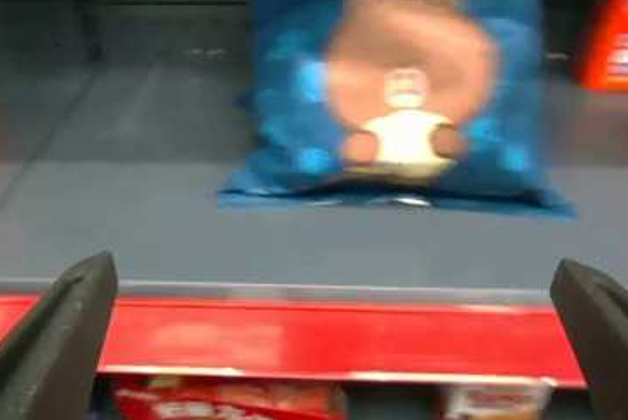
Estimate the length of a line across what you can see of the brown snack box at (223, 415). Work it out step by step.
Actual span ≈ 26.1 cm
Opposite edges: (121, 413), (342, 418)
Span in the image = √((342 − 121)² + (418 − 413)²) = 221 px
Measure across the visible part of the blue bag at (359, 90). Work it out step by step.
Actual span ≈ 16.3 cm
Opposite edges: (254, 88), (537, 95)
Span in the image = √((537 − 254)² + (95 − 88)²) = 283 px
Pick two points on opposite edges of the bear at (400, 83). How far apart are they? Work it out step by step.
Actual span ≈ 9.3 cm
Opposite edges: (327, 76), (493, 92)
Span in the image = √((493 − 327)² + (92 − 76)²) = 167 px
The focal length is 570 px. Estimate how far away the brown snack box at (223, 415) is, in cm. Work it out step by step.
Depth = focal length × actual span ÷ span in the image = 570 × 26.1 ÷ 221 = 67.3 cm
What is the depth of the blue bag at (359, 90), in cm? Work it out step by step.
Depth = focal length × actual span ÷ span in the image = 570 × 16.3 ÷ 283 = 32.8 cm
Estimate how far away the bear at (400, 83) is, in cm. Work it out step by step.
Depth = focal length × actual span ÷ span in the image = 570 × 9.3 ÷ 167 = 31.7 cm
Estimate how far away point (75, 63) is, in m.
0.523
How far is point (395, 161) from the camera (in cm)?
33.3
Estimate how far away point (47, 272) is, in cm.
31.1
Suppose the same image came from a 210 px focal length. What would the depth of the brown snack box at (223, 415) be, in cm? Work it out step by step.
Depth = focal length × actual span ÷ span in the image = 210 × 26.1 ÷ 221 = 24.8 cm
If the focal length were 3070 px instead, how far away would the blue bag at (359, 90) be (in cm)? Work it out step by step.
Depth = focal length × actual span ÷ span in the image = 3070 × 16.3 ÷ 283 = 176.8 cm
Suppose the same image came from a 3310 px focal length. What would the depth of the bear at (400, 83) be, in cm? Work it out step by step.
Depth = focal length × actual span ÷ span in the image = 3310 × 9.3 ÷ 167 = 184.3 cm
